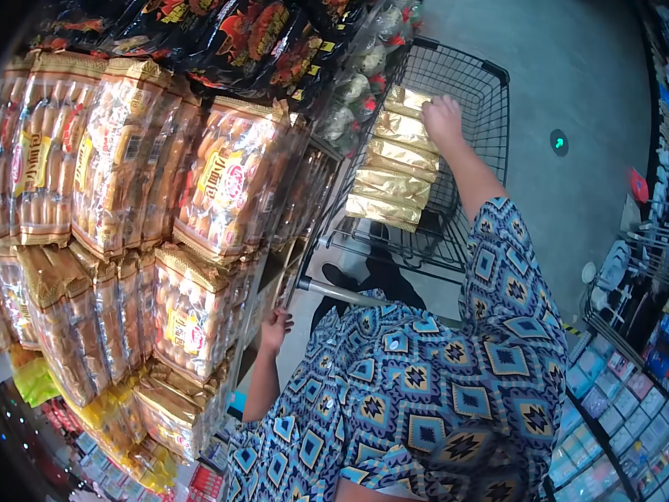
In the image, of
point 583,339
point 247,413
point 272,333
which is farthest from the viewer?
point 583,339

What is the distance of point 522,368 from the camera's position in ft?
0.529

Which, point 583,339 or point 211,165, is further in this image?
point 583,339

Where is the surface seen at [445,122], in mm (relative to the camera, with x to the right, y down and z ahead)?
(218, -261, 443)

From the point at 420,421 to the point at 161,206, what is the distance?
57.4cm

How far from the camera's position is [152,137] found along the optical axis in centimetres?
33.3

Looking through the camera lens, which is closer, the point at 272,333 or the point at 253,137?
the point at 253,137

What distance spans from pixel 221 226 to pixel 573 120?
6.698 feet

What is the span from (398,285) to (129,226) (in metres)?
0.762

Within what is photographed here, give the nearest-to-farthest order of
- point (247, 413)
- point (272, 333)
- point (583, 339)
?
1. point (247, 413)
2. point (272, 333)
3. point (583, 339)

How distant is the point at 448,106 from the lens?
0.451 m

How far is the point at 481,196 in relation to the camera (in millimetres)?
395

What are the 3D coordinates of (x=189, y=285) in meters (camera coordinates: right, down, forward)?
(-0.318, 0.074, 0.501)

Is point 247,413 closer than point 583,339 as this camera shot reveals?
Yes

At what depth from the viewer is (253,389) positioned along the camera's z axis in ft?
1.631

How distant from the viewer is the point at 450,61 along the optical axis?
58.3 cm

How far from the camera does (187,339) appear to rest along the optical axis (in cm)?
53.3

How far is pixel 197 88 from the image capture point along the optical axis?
392mm

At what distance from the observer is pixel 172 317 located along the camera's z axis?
0.502m

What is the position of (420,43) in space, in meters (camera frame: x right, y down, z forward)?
(0.231, -0.598, 0.539)

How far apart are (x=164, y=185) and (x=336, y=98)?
0.578m

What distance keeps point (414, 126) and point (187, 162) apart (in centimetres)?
54.3

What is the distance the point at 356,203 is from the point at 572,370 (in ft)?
6.892
